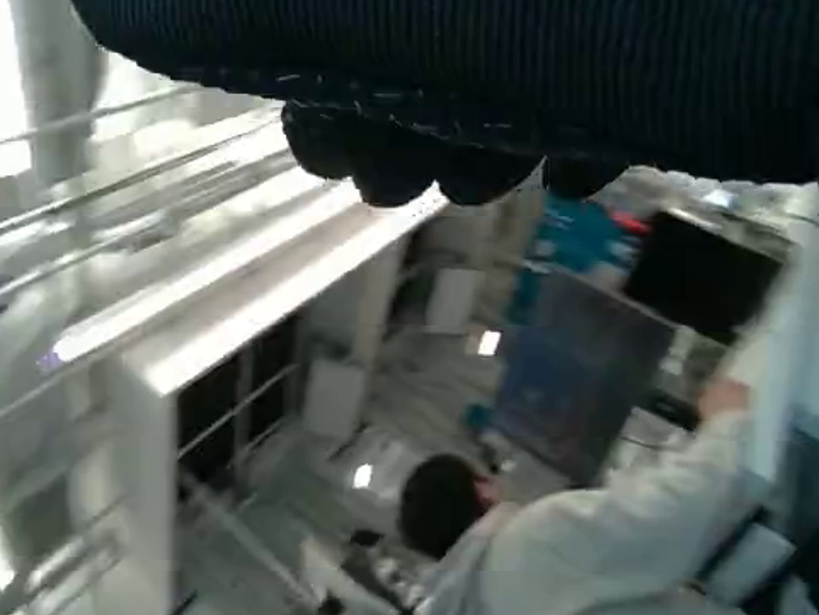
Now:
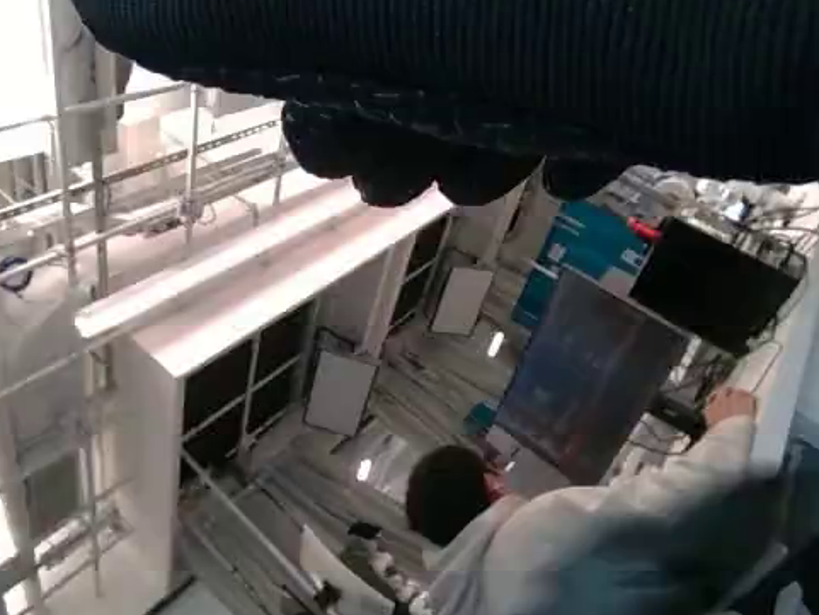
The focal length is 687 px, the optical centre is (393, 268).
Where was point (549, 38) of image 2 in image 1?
on the gripper
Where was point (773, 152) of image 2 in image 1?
on the gripper
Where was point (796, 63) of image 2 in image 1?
on the gripper
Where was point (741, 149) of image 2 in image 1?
on the gripper
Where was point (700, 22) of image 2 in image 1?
on the gripper
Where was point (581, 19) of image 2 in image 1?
on the gripper
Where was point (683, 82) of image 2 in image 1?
on the gripper
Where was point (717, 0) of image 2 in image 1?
on the gripper
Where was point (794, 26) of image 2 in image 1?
on the gripper
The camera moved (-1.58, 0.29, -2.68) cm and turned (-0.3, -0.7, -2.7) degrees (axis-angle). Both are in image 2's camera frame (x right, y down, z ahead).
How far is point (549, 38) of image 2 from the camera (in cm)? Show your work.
Match in image 1: it moves with the camera, so can't triangulate
Depth: about 6.2 cm
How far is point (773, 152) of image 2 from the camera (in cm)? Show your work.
Match in image 1: it moves with the camera, so can't triangulate
Depth: about 5.9 cm
